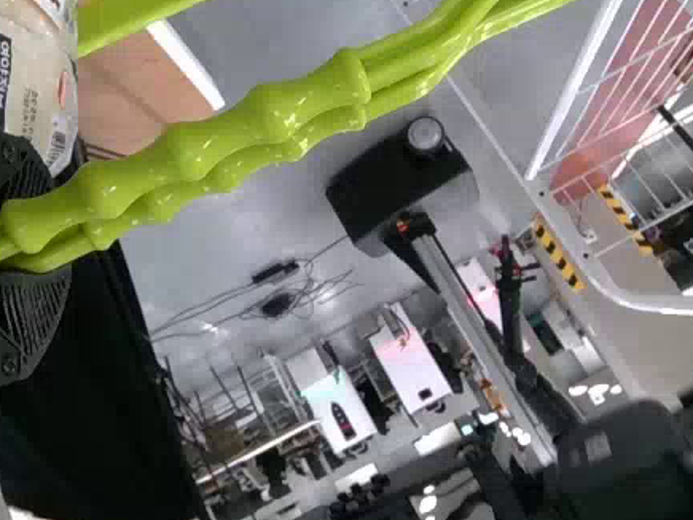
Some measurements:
[request] Say how far pixel column 612, row 13 is from pixel column 424, row 171.
Options: 3.3 metres | 1.4 metres | 2.2 metres | 5.0 metres
[reply] 2.2 metres
[request] Say how far pixel column 442, row 165 is from pixel column 182, row 228.
Options: 1.1 metres | 0.6 metres | 0.3 metres
[reply] 1.1 metres
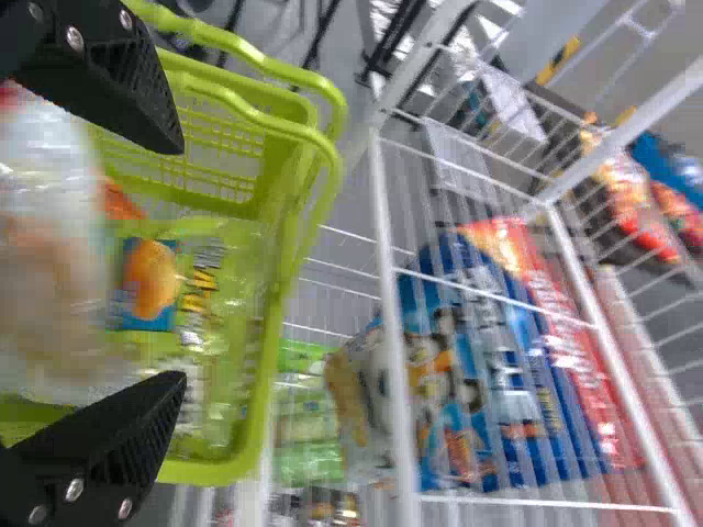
[request] Say how far pixel column 401, row 426 is from pixel column 73, row 428. Roughly is fine.
[reply] 0.2 metres
[request] Say how far pixel column 573, row 41 is from pixel column 42, row 447.
Options: 1.3 metres | 2.6 metres | 5.3 metres | 11.0 metres
[reply] 2.6 metres
